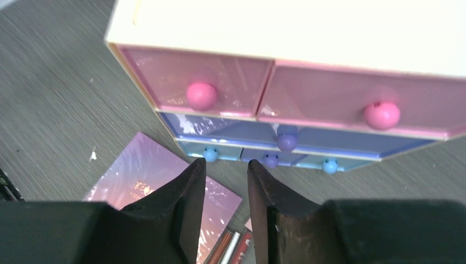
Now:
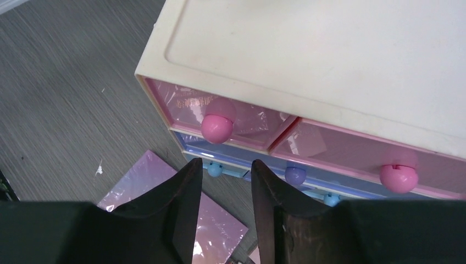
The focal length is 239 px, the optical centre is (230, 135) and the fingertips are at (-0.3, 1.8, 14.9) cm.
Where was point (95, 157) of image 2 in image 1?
[88, 143]
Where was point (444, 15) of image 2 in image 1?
out of view
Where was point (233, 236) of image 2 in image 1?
[228, 208]
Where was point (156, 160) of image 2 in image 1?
[147, 141]
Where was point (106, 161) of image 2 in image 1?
[99, 147]
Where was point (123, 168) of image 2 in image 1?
[116, 151]
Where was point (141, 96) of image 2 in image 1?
[128, 82]
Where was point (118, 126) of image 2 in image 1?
[108, 113]
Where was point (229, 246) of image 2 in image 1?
[225, 217]
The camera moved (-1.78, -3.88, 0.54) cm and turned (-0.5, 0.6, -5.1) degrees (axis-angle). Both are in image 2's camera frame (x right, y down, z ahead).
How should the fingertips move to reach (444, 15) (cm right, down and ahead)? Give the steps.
Same point in image 1: out of view, so can't triangulate
Depth by eye ≈ 13.0 cm
Right of the camera ≈ 11.8 cm
Down from the camera ≈ -6.6 cm
From the fingertips = (right, down, depth) − fingertips = (11.8, -6.6, 13.0) − (-0.3, 1.8, 14.9) = (12.1, -8.4, -1.9) cm
Between the fingers? no
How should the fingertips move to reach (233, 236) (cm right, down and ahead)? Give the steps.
Same point in image 1: (228, 208)
Lens distortion: small
Corrected for the turn = (228, 208) rotated by (0.5, -0.6, 5.1) degrees = (219, 205)
Shift in y = 205 − 236 = -31 px
Pixels from centre = 205 − 135 = 70 px
Depth = (focal length × move down − pixels from centre × move ahead) / shift = (239 × (-3.88) − 70 × 0.54) / (-31) = (-927.32 − 37.8) / (-31) = -965.12 / (-31) = 31.1 cm
Right of the camera ≈ 0.5 cm
Down from the camera ≈ 13.3 cm
From the fingertips = (right, down, depth) − fingertips = (0.5, 13.3, 31.1) − (-0.3, 1.8, 14.9) = (0.8, 11.5, 16.2) cm
Between the fingers? no
